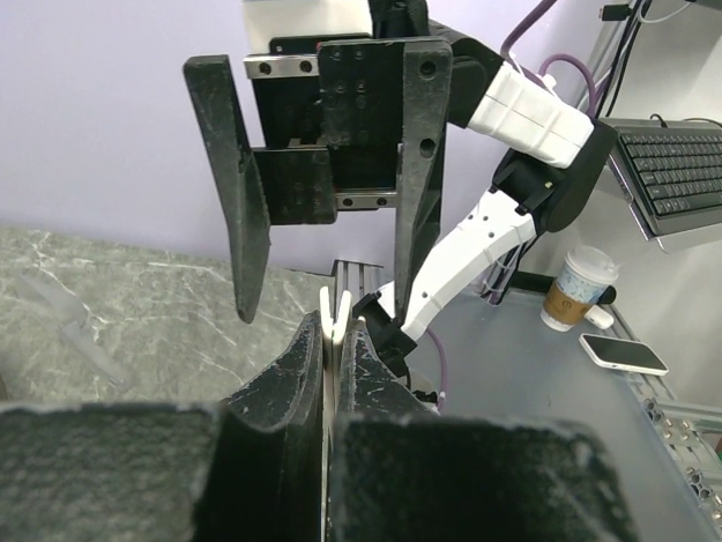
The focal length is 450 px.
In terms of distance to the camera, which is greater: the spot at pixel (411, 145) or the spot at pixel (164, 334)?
spot at pixel (164, 334)
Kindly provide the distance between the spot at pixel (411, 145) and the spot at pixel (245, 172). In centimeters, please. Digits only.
8.0
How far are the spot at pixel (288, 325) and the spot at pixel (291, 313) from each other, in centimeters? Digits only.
2.6
